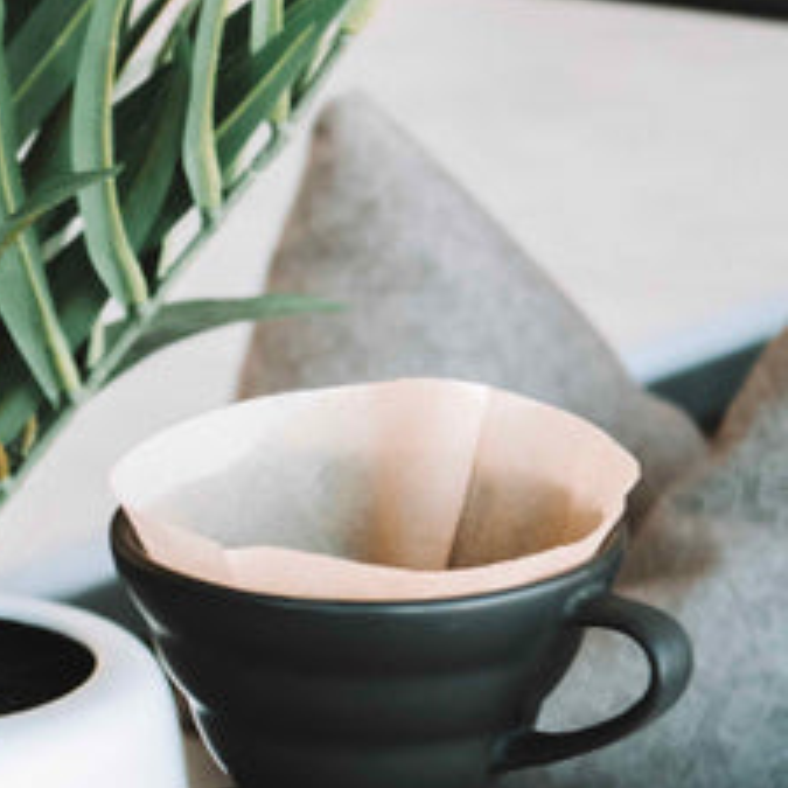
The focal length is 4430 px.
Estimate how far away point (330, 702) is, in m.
1.05
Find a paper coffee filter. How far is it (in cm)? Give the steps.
Pixel: (379, 492)
Edges: (120, 499), (632, 485)
Size in pixels = √((632 − 120)² + (499 − 485)²) = 512 px
Actual size ≈ 13.1 cm
Depth = focal length × actual size / size in pixels = 4430 × 13.1 / 512 = 113.3 cm
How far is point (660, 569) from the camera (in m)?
1.76
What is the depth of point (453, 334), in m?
1.90
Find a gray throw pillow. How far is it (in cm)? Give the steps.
Pixel: (439, 295)
Edges: (292, 204), (695, 460)
Size in pixels = √((695 − 292)² + (460 − 204)²) = 477 px
Actual size ≈ 20.6 cm
Depth = focal length × actual size / size in pixels = 4430 × 20.6 / 477 = 191.3 cm
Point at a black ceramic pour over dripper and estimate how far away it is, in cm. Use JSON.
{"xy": [379, 758], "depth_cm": 106.6}
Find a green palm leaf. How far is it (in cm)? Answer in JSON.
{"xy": [1, 155], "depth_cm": 127.4}
